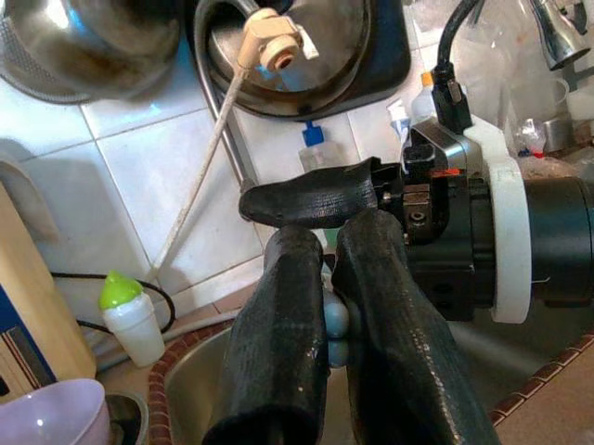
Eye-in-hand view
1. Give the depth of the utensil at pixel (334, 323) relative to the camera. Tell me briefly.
The depth of the utensil at pixel (334, 323) is 74 millimeters.
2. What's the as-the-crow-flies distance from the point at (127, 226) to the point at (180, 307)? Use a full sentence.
The distance separating the point at (127, 226) and the point at (180, 307) is roughly 139 millimeters.
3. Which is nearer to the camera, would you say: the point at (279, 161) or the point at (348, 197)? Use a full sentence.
Between the point at (348, 197) and the point at (279, 161), the nearer to the camera turns out to be the point at (348, 197).
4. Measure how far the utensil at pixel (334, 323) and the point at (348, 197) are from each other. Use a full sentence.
A string stretched from the utensil at pixel (334, 323) to the point at (348, 197) would measure 82 millimeters.
